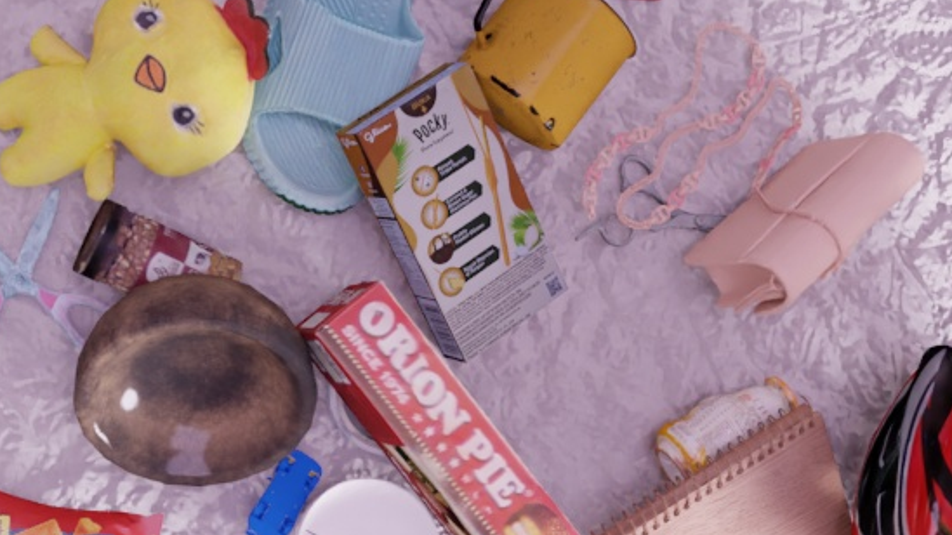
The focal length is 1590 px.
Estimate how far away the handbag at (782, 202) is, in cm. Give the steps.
Edges: (622, 130), (833, 271)
True span ≈ 18.4 cm
Apparent span = √((833 − 622)² + (271 − 130)²) = 254 px
Distance = focal length × true span ÷ apparent span = 1590 × 18.4 ÷ 254 = 115.2 cm
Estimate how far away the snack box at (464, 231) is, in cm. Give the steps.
Edges: (394, 94), (512, 330)
True span ≈ 18.7 cm
Apparent span = √((512 − 394)² + (330 − 94)²) = 264 px
Distance = focal length × true span ÷ apparent span = 1590 × 18.7 ÷ 264 = 112.6 cm
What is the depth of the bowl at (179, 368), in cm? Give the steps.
Edges: (74, 384), (317, 384)
True span ≈ 16.5 cm
Apparent span = 317 − 74 = 243 px
Distance = focal length × true span ÷ apparent span = 1590 × 16.5 ÷ 243 = 108.0 cm
